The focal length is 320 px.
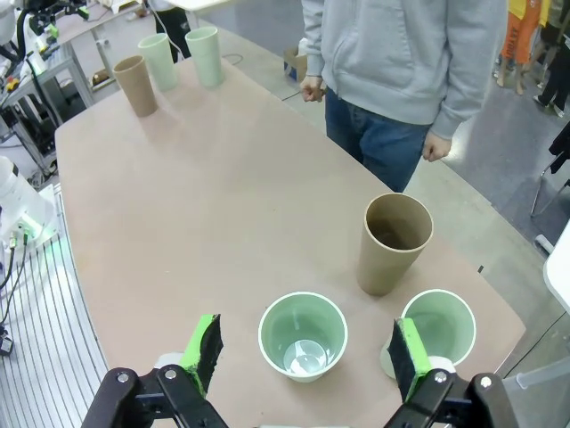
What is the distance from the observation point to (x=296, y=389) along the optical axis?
1.367 feet

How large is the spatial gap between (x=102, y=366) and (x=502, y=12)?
41.20 inches

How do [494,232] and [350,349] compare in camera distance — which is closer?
[350,349]

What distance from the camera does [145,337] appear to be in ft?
1.541

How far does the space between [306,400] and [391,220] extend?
279mm

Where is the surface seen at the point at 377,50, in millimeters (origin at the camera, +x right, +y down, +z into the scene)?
(182, -342, 555)

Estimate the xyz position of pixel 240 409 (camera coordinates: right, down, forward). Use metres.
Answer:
(-0.064, 0.265, 0.403)

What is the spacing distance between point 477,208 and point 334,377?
5.294ft

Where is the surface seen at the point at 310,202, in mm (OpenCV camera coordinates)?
(47, -39, 598)

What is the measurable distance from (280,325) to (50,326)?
647 mm

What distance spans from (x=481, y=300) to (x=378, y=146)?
0.447 m

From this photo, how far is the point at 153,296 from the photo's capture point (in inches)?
20.06

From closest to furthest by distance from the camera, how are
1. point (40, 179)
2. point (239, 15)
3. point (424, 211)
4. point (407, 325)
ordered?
1. point (407, 325)
2. point (424, 211)
3. point (40, 179)
4. point (239, 15)

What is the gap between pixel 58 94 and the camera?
208.4cm

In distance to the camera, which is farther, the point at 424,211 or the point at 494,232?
the point at 494,232

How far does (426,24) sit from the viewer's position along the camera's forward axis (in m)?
0.465

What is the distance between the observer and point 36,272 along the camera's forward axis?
70.8 centimetres

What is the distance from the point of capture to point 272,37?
9.763ft

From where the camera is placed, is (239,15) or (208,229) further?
(239,15)

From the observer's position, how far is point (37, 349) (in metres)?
0.585

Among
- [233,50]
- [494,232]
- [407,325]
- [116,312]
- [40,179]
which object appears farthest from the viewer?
[233,50]

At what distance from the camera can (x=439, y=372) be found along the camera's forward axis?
86 millimetres

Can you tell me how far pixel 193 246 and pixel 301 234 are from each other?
0.636 feet
